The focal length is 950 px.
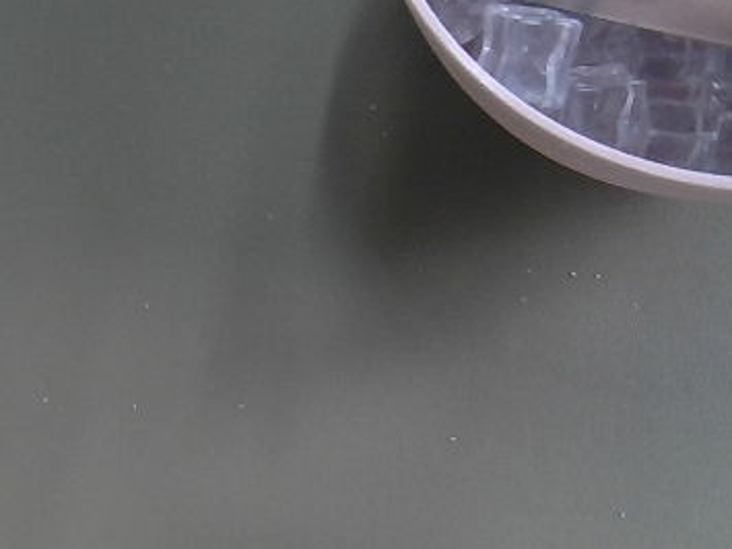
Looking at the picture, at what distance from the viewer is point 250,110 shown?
347 mm

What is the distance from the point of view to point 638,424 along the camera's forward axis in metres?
0.322

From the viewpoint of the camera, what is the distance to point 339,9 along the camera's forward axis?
0.352 meters

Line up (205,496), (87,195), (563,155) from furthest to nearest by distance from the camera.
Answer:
(87,195) > (205,496) > (563,155)

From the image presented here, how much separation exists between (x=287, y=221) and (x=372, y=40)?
72mm

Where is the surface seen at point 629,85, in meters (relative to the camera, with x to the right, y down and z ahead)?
(0.075, -0.053, 0.285)

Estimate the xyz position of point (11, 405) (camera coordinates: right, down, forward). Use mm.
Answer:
(-128, 47, 332)

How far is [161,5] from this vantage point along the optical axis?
35.6 centimetres

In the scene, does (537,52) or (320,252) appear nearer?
(537,52)

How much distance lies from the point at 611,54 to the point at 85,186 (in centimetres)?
18.5

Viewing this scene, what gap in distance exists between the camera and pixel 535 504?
1.047 ft

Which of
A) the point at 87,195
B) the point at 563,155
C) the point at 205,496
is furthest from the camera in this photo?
the point at 87,195

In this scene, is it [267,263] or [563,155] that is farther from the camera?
[267,263]

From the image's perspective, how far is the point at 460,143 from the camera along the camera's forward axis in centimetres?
34.2

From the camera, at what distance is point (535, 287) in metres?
0.332

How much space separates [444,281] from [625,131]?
0.266 ft

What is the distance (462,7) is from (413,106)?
0.065m

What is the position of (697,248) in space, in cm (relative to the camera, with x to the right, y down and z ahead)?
(11.1, -0.8, 33.2)

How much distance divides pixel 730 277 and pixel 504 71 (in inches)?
4.48

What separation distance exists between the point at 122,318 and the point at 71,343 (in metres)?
0.021

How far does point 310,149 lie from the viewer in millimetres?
344

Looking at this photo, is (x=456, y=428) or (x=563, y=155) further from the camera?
(x=456, y=428)

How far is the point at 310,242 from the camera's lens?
33.8 cm
